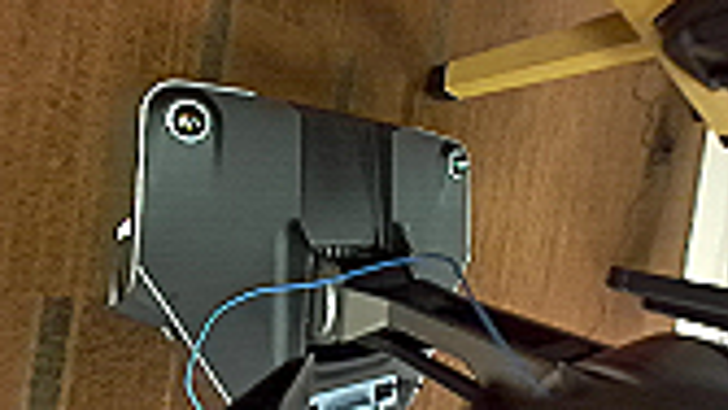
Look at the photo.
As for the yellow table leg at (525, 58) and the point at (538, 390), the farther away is the yellow table leg at (525, 58).
